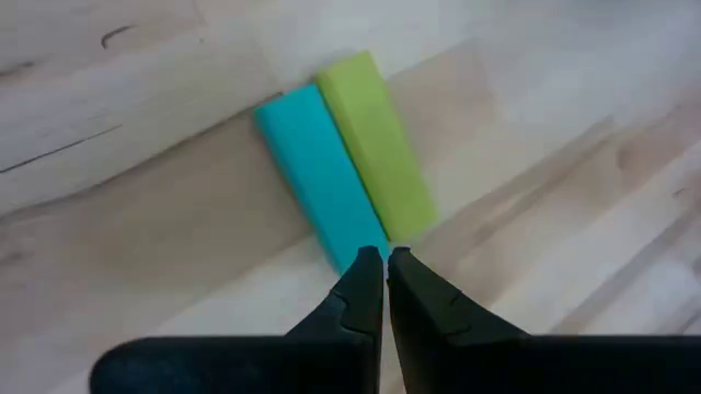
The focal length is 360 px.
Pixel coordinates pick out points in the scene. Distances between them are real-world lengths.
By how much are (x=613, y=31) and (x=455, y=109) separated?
12.3cm

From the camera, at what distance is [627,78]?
0.215 meters

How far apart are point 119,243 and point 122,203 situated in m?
0.014

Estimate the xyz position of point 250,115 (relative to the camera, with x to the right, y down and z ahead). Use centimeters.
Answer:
(-3.9, -3.2, 13.5)

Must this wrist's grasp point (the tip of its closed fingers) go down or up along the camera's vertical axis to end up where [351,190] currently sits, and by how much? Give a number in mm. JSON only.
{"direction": "up", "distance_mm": 23}

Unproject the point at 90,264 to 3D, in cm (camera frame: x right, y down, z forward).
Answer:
(-9.1, 2.2, 12.1)

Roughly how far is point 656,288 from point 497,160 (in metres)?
0.185

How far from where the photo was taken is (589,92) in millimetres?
204

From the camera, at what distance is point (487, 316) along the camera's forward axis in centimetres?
6.5

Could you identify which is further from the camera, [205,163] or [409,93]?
[409,93]

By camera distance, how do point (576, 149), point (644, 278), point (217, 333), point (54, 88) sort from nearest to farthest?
point (54, 88) < point (217, 333) < point (576, 149) < point (644, 278)

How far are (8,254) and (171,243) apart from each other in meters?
0.047

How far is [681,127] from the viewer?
0.800 ft

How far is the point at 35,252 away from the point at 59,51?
6.5 centimetres

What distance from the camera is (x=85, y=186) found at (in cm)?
11.8

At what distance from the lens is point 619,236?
0.232 metres

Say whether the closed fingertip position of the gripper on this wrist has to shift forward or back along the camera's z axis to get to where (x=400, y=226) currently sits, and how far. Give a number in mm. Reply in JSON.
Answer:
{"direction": "forward", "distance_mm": 41}

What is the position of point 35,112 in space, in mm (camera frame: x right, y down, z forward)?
(-100, -28, 110)

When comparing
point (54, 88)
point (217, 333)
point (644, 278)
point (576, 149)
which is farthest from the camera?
point (644, 278)

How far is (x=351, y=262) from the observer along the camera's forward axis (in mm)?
143

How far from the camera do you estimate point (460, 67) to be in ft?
0.552

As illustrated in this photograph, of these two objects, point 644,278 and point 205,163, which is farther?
point 644,278

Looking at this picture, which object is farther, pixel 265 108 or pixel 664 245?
pixel 664 245

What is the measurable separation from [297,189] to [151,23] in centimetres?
7.5

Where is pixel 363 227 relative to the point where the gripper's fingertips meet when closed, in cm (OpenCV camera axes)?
(-0.6, -0.8, 3.4)

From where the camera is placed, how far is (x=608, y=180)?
8.70 inches

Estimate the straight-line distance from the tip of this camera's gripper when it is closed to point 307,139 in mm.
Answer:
54
